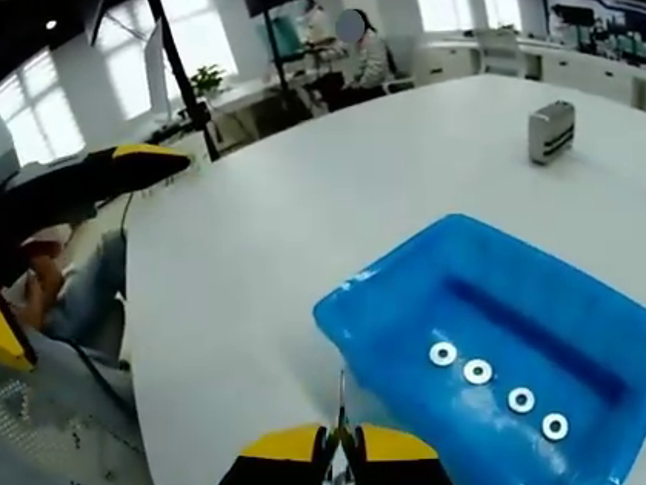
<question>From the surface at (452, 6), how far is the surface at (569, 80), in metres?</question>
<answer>I get 3.474 m.</answer>
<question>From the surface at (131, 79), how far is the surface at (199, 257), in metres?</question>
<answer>I get 4.027 m.</answer>
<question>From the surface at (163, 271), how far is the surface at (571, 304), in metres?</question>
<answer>I get 0.384 m.</answer>
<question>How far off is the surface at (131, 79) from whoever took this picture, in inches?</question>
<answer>That's 120.7 in.</answer>
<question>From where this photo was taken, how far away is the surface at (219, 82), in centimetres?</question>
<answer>Close to 275.0 cm.</answer>
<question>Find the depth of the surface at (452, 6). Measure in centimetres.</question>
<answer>Roughly 392.7 cm.</answer>
